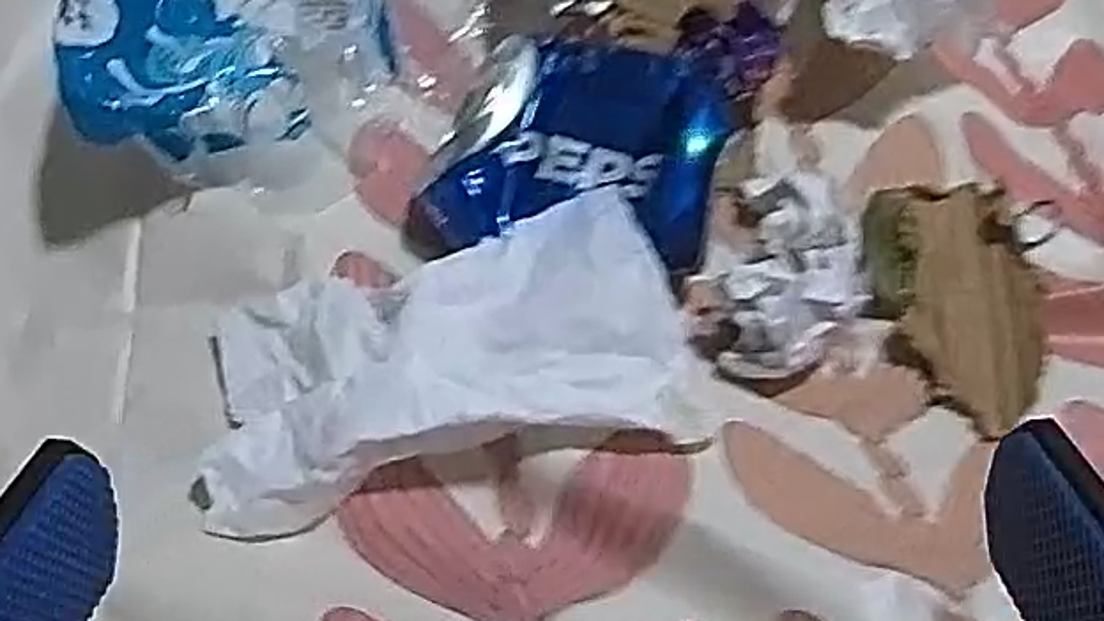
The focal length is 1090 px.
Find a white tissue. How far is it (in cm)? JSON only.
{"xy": [549, 326], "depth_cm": 32.0}
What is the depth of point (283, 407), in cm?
32.0
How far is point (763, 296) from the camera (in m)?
0.327
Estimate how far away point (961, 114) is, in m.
0.414
